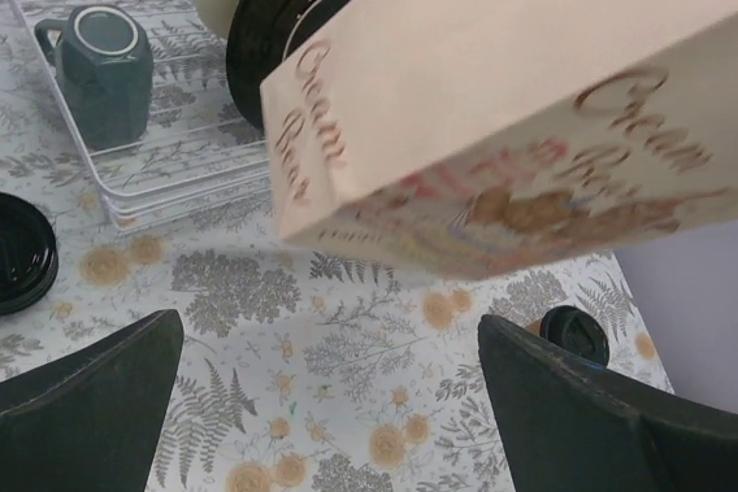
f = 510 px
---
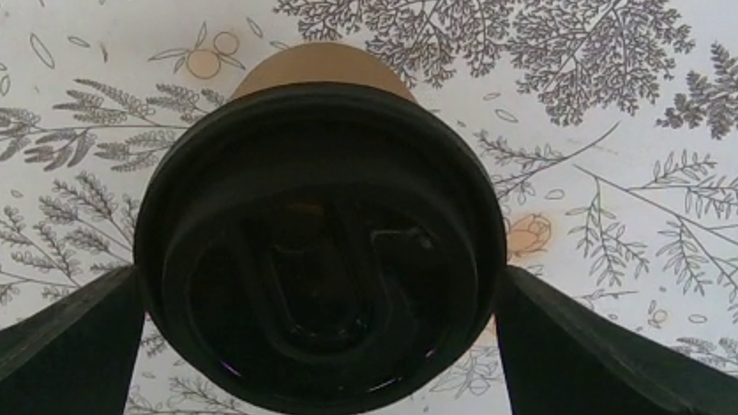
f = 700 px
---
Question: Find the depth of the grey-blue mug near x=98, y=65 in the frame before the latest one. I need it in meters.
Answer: 0.399 m

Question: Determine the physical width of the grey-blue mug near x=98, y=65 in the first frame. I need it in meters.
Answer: 0.084 m

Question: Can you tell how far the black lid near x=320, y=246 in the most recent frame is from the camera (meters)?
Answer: 0.150 m

